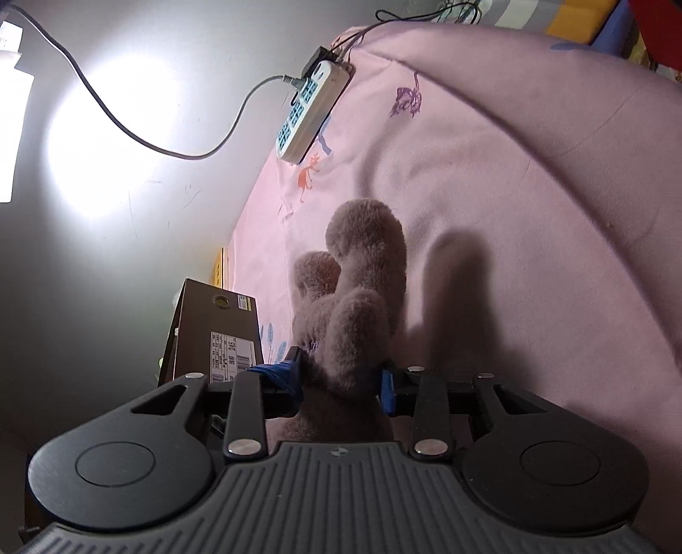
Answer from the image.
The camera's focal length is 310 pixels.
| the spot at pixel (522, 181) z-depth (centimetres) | 14 |
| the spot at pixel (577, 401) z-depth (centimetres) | 9 |
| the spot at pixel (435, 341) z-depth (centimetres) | 17 |
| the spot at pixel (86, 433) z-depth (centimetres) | 5 |
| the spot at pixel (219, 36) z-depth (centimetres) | 44 |
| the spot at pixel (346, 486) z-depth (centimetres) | 5 |
